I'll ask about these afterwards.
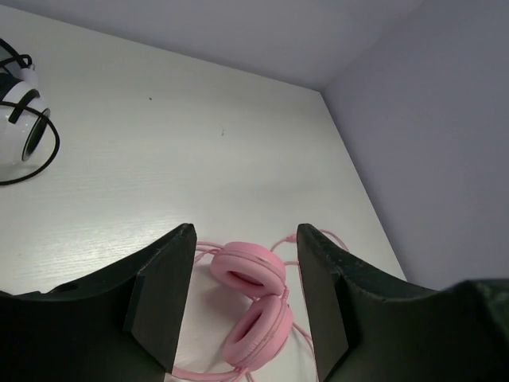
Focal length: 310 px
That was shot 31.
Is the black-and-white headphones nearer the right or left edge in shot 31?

left

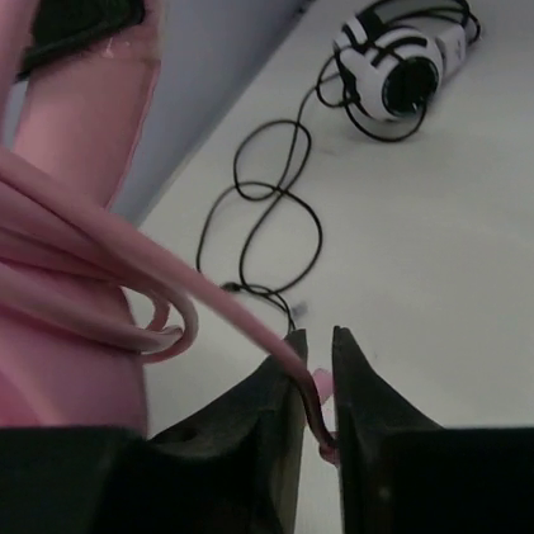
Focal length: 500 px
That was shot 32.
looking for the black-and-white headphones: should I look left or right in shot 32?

right

